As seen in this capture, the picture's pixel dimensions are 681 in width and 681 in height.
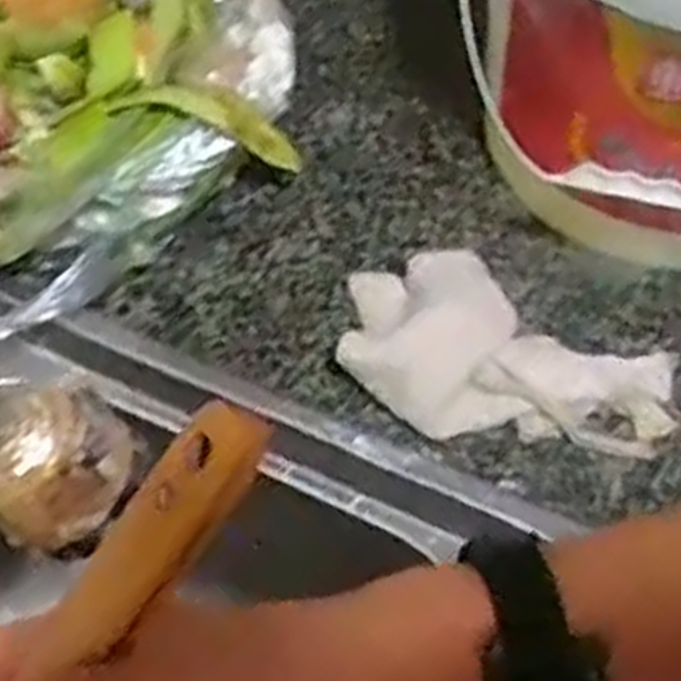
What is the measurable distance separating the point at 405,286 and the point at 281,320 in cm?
6.6

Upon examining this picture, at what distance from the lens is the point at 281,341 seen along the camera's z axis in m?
0.611

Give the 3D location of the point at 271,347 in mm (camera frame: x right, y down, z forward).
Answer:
(-34, 3, 608)

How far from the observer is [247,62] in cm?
63.5

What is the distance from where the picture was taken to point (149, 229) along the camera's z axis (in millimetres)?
623

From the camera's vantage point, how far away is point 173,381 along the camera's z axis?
1.961 feet

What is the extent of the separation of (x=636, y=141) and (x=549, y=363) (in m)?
0.116

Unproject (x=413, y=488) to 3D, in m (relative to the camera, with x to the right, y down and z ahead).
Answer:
(0.035, 0.069, 0.566)

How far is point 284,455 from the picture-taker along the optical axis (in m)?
0.585

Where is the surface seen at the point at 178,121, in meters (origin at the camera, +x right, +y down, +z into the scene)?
(-0.081, -0.110, 0.609)

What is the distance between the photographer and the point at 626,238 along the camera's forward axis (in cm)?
61.7

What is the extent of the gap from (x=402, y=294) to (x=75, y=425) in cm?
25.7

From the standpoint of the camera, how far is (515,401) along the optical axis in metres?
0.574

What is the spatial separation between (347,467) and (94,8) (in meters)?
0.262

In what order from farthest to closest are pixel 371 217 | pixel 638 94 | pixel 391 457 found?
pixel 371 217 → pixel 391 457 → pixel 638 94

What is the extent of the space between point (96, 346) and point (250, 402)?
0.273 ft

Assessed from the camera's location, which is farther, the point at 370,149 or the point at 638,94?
the point at 370,149

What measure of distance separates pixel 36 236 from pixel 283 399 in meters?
0.149

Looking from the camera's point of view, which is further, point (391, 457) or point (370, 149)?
point (370, 149)

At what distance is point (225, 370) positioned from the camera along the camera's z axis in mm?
602

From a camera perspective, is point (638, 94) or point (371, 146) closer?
point (638, 94)

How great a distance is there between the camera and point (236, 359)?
607 millimetres

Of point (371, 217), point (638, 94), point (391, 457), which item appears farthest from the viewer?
point (371, 217)
